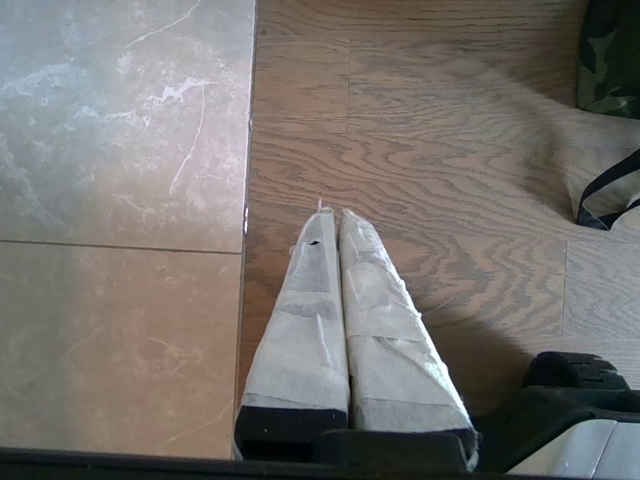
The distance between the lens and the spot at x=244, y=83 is fifty-eight centimetres.
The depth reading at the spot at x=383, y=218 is fifty-nine centimetres.
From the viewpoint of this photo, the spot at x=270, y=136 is fifty-eight centimetres away.
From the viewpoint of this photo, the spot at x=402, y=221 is fifty-nine centimetres away.
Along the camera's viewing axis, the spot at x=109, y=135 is fifty-seven centimetres out.
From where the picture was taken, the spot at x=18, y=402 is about fifty-six centimetres away.
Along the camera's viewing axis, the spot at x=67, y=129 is fifty-six centimetres out.
